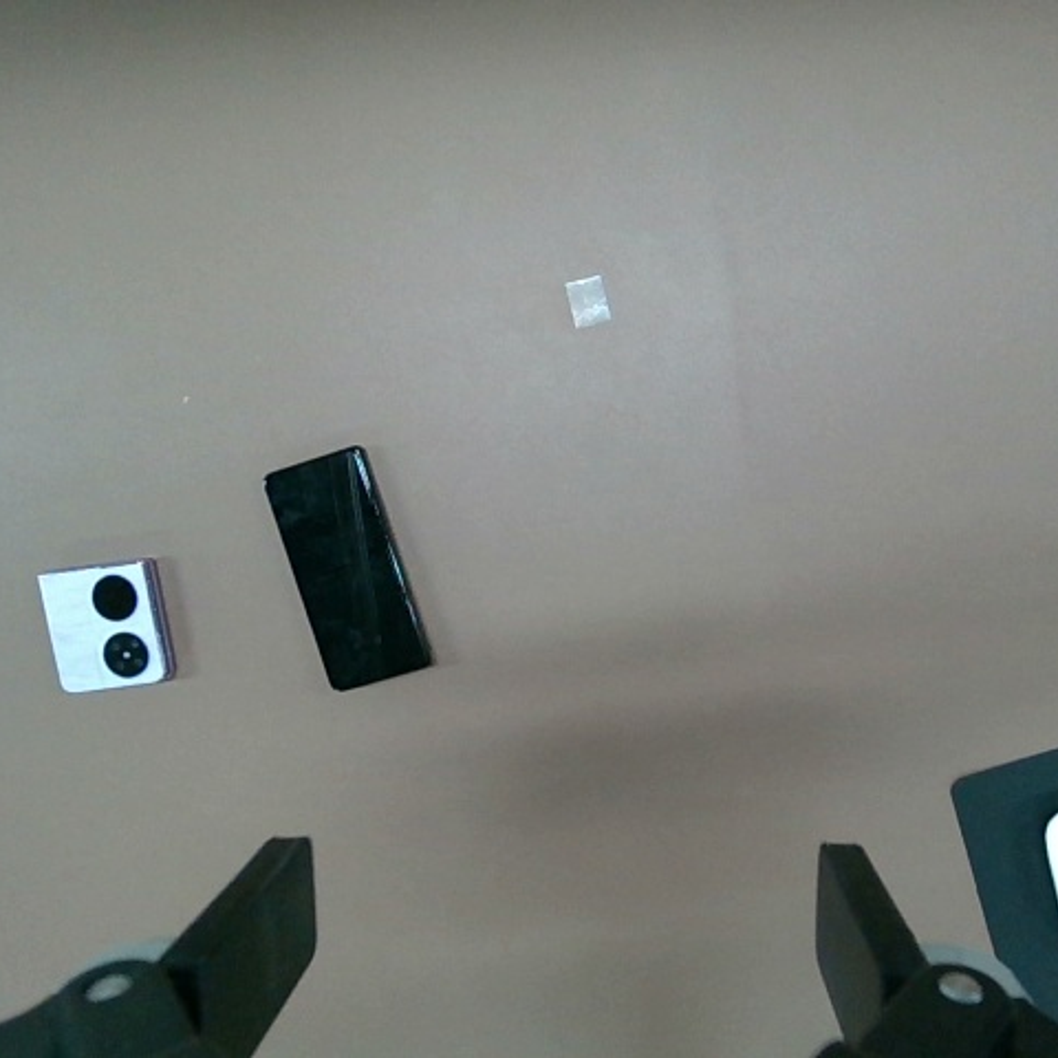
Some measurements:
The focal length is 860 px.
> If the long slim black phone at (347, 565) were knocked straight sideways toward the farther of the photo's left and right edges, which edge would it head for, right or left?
Right
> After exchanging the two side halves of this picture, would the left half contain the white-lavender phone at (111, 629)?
No
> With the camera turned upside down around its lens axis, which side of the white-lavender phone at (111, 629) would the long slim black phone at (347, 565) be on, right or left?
Left
